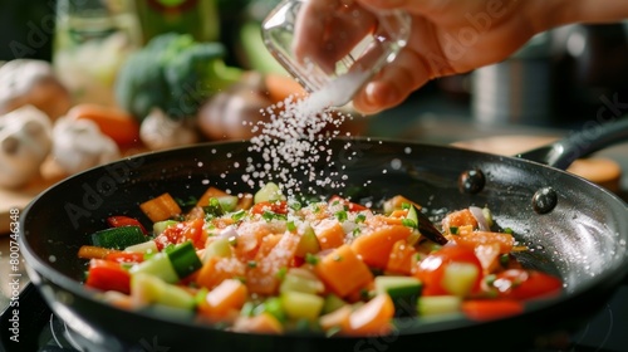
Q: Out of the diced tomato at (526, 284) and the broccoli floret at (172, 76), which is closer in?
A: The diced tomato
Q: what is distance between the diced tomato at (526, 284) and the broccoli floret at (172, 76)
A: 18.6 in
